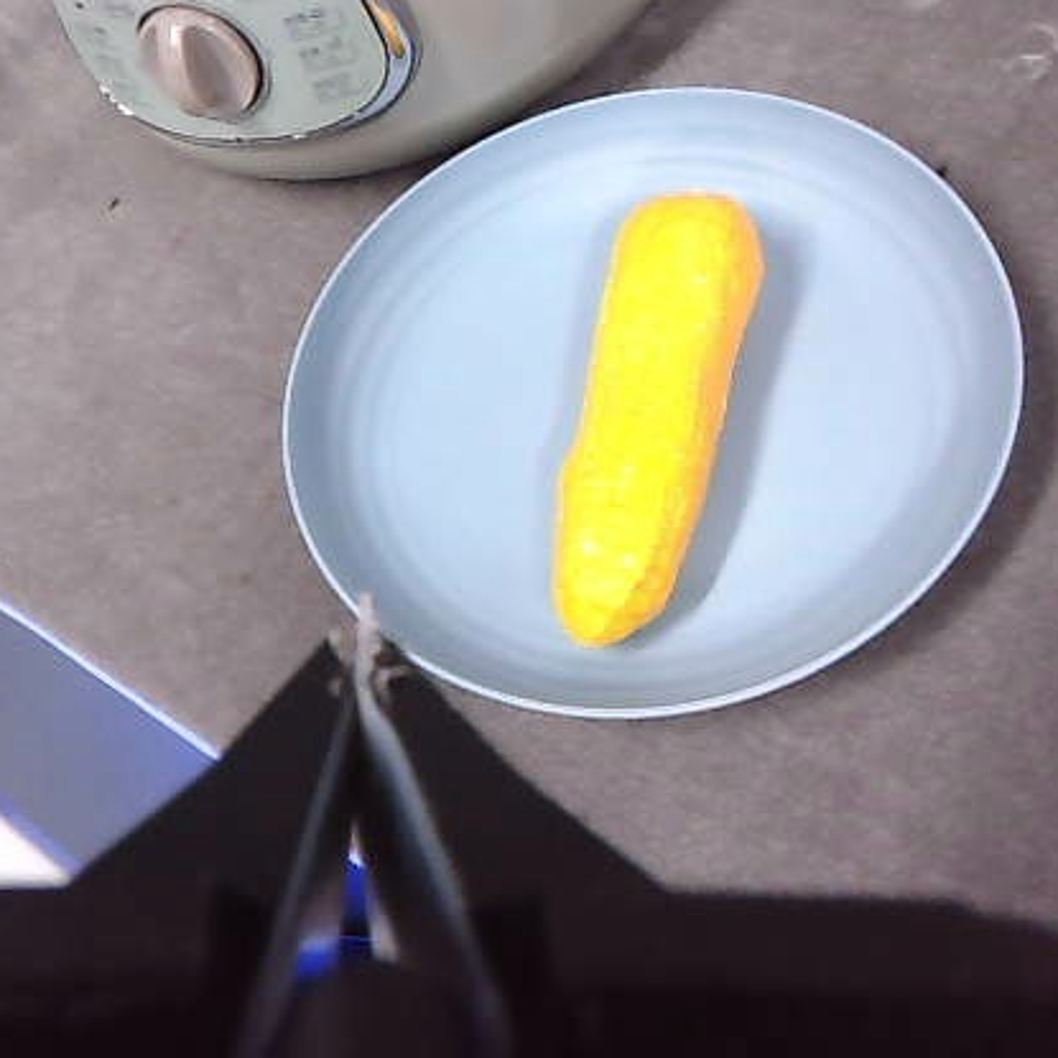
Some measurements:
The plate @ x=416, y=383 from the corn @ x=653, y=416, distance?
[A] 2.9 cm
[B] 5.1 cm
[C] 9.0 cm
[C] 9.0 cm
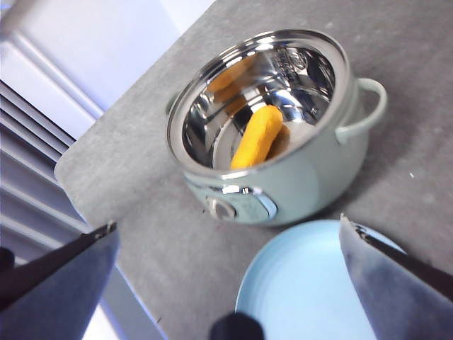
The glossy yellow-orange corn cob @ x=258, y=137 from the uncovered sage-green steamer pot @ x=297, y=180, distance?
[A] 19.2 cm
[B] 10.6 cm
[C] 3.2 cm
[D] 5.9 cm
[B] 10.6 cm
